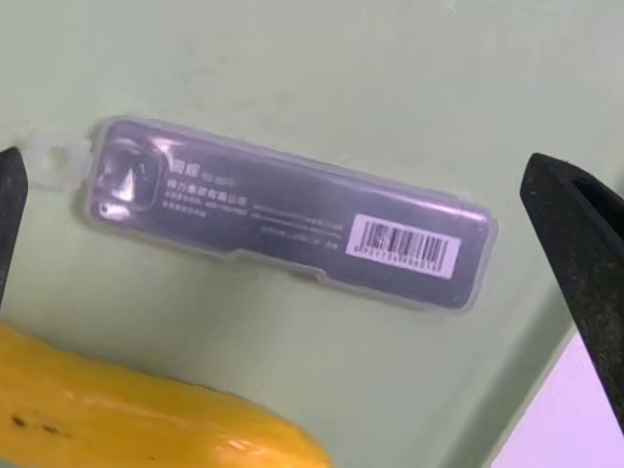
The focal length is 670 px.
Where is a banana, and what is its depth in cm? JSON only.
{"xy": [155, 440], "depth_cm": 19.2}
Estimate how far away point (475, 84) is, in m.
0.21
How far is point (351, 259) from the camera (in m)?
0.21
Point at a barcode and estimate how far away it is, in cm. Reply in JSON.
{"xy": [404, 246], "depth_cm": 20.5}
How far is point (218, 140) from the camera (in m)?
0.20
